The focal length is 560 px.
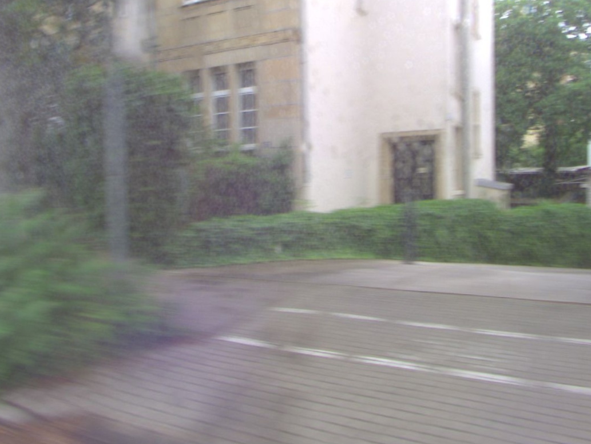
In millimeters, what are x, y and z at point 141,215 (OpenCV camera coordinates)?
(-2395, -95, 8587)

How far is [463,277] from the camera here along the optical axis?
8825 mm

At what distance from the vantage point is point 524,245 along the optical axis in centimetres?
1487

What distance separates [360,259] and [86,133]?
5675 mm

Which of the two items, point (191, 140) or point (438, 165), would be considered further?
point (438, 165)

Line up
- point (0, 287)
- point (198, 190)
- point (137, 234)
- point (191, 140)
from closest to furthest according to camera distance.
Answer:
point (0, 287) → point (137, 234) → point (191, 140) → point (198, 190)

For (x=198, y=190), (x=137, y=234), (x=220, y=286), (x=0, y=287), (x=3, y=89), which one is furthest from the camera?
(x=198, y=190)

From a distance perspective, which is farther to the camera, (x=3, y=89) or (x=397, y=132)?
(x=397, y=132)

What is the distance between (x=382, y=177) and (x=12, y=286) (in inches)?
624

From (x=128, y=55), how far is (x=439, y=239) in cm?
943

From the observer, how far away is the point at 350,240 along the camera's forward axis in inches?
447

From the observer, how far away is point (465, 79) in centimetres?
2040

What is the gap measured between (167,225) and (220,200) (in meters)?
5.98

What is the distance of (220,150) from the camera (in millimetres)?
15382

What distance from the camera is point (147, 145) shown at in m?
8.28

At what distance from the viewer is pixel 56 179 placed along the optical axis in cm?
1357

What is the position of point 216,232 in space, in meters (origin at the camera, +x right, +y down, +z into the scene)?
(-1.37, 0.18, 9.70)

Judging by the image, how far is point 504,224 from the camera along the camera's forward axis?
1432 cm

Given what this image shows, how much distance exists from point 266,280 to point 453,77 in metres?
14.3

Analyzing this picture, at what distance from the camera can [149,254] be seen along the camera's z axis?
8.83m

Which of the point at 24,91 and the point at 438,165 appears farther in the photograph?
the point at 438,165

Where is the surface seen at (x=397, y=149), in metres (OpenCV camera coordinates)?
(3.52, -2.43, 19.66)

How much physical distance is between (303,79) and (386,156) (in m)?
5.97
